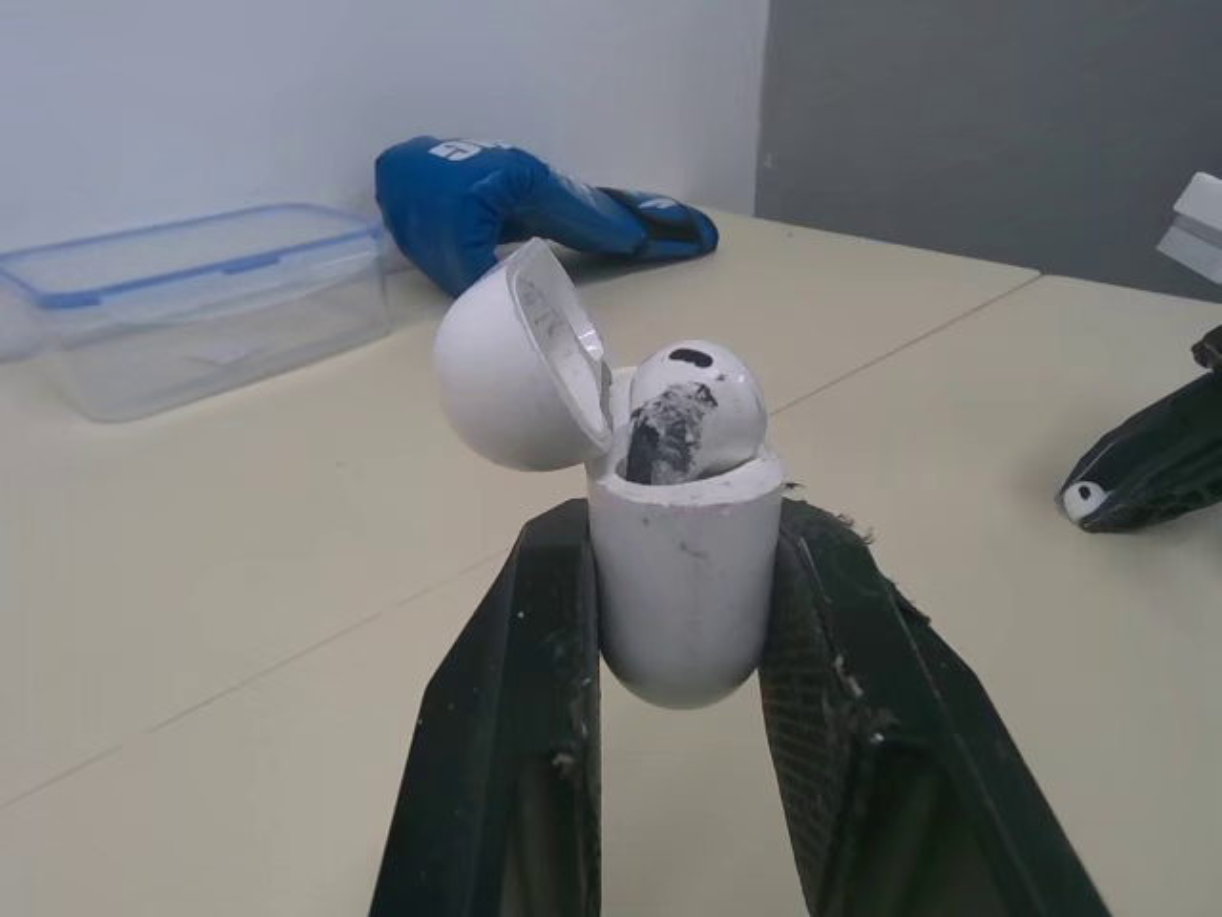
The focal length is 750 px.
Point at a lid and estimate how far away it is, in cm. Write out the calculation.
Location: (520, 358)
Edge pixels: (478, 283), (566, 467)
Size in pixels = √((566 - 478)² + (467 - 283)²) = 204 px
Physical size ≈ 1.9 cm
Distance = focal length × physical size / size in pixels = 750 × 1.9 / 204 = 7.0 cm
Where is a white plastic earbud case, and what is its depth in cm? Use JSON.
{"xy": [531, 396], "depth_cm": 6.7}
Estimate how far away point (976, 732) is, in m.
0.061
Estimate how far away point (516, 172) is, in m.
0.508
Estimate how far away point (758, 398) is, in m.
0.077
